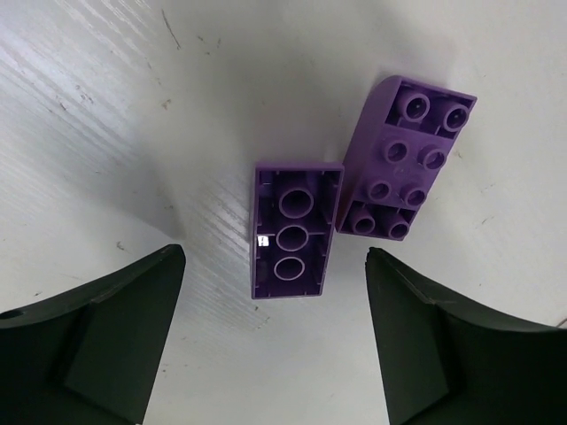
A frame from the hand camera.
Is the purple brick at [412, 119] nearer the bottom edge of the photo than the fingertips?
No.
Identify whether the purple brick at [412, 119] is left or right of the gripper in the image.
Right.
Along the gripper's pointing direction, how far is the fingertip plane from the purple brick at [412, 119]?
2.1 centimetres.
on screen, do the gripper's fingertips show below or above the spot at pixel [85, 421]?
Above.
